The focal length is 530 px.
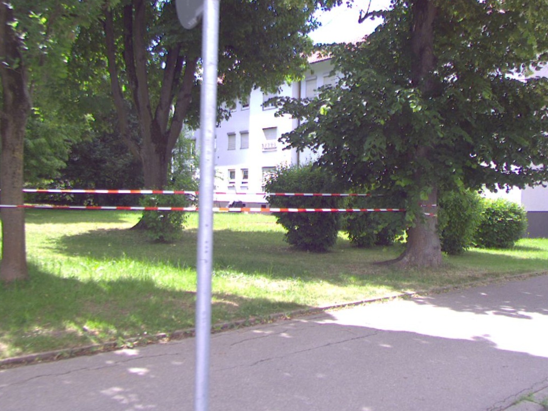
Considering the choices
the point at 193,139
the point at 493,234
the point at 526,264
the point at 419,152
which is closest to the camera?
the point at 419,152

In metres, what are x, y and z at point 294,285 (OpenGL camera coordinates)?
(0.31, -1.15, -7.99)

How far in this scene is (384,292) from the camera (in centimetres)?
784

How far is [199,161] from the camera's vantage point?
34580 millimetres

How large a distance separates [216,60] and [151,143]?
1405 centimetres

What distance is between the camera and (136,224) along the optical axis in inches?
643

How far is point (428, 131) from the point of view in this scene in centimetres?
945

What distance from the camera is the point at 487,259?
44.4 ft

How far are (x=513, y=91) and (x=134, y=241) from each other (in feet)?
31.6

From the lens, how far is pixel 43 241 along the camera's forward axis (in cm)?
1243

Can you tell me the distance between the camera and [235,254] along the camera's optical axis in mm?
11935

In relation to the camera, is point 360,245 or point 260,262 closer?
point 260,262

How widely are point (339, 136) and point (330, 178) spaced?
3749 mm

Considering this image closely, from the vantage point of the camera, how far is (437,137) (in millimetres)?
9590

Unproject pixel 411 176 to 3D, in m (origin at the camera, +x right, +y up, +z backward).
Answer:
(2.61, 0.53, -10.26)

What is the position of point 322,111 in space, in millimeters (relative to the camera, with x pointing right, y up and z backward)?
(967, 1817, -10677)

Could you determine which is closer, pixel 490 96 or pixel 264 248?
pixel 490 96

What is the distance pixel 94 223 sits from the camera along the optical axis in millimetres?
18594

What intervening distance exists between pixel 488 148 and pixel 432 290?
2894mm

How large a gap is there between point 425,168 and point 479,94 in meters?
1.61

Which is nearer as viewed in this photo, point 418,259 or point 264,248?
point 418,259

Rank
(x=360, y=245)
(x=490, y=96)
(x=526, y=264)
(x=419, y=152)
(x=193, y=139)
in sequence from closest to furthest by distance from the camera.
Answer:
(x=490, y=96) → (x=419, y=152) → (x=526, y=264) → (x=360, y=245) → (x=193, y=139)

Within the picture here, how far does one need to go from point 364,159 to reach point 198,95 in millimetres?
7952
